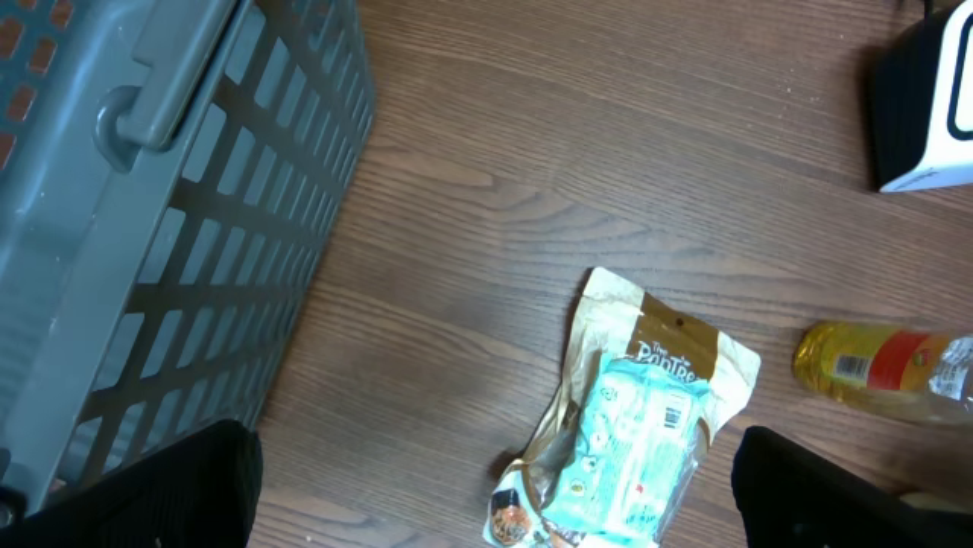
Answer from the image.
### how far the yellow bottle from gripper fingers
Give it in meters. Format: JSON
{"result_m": 0.337}

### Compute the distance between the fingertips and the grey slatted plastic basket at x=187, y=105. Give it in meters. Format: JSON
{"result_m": 0.126}

